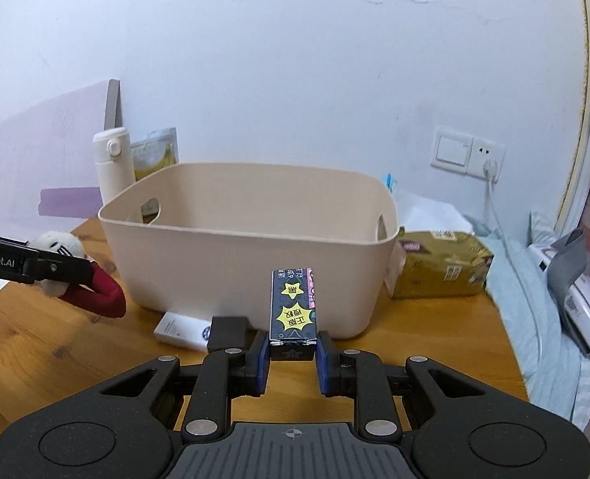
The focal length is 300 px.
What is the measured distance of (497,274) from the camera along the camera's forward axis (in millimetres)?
379

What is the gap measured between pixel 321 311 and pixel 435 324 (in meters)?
0.149

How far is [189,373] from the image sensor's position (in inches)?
3.29

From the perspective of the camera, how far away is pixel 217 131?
67.5cm

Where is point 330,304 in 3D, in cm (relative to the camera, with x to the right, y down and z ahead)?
(3.0, 5.5, 25.3)

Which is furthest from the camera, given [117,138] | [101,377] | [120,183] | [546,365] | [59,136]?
[59,136]

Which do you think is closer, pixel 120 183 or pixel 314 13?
pixel 120 183

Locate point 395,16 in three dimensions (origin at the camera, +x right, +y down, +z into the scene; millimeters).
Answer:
(202, -465, 477)

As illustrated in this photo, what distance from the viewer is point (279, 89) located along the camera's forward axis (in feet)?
1.984

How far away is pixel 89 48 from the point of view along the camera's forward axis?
0.596 metres

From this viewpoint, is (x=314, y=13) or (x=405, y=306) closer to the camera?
(x=405, y=306)

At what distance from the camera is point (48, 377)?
0.208 meters

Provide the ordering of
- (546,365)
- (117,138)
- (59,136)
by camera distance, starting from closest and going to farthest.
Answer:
1. (546,365)
2. (117,138)
3. (59,136)

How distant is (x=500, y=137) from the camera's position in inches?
21.25

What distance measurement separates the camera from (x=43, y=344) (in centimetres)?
24.5

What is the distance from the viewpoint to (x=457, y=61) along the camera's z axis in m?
0.490

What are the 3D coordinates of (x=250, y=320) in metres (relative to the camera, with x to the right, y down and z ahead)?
(-0.042, 0.076, 0.276)

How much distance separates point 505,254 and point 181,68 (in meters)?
0.781

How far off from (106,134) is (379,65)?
0.522m

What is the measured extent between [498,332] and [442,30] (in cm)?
57.8

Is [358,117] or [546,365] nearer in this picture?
[546,365]

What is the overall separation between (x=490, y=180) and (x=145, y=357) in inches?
27.97

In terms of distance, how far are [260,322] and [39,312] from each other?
307 mm
